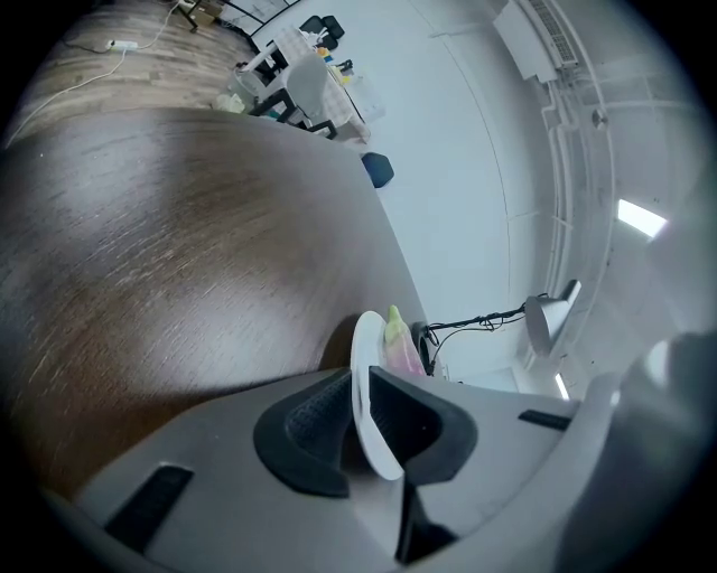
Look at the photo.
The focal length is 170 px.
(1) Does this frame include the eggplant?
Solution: yes
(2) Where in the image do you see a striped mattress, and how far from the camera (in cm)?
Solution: not found
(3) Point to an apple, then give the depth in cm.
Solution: no apple visible
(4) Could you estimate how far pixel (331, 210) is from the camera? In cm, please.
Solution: 17.3
